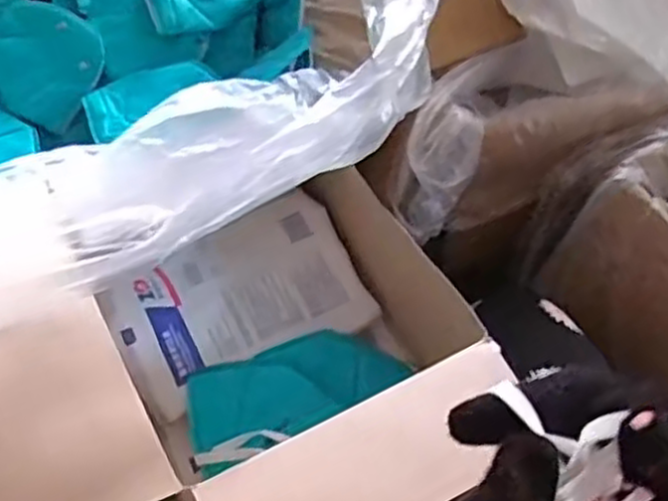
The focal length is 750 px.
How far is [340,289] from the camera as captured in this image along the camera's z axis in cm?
56.3

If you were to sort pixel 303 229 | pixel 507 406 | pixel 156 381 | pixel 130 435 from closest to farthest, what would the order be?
pixel 507 406, pixel 130 435, pixel 156 381, pixel 303 229

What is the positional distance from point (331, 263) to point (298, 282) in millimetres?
29

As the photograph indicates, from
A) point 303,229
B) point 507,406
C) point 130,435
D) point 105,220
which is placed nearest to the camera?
point 507,406

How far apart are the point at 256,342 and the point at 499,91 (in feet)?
1.29

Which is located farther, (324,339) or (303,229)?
(303,229)

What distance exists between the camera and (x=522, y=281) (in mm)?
709

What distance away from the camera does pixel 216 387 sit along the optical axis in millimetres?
520

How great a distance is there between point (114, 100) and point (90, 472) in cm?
36.8

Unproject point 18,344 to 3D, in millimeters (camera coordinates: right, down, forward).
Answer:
(-175, 52, 417)

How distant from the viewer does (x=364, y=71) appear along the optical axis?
493mm

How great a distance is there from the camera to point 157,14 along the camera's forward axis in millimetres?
685

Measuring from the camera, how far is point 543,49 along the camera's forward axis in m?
0.70

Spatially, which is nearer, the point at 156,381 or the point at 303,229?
the point at 156,381

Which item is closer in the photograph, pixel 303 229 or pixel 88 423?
pixel 88 423

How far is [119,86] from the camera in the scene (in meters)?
0.66

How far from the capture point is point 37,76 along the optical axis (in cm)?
67.6

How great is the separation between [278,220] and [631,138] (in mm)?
329

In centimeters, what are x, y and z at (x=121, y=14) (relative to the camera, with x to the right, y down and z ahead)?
(-19.4, -21.6, 68.9)

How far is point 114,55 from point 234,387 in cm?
33.7

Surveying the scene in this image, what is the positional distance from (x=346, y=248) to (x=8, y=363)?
0.902ft

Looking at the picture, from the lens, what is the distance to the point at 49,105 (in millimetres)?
679

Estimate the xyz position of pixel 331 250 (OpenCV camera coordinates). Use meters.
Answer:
(-0.002, 0.000, 0.578)
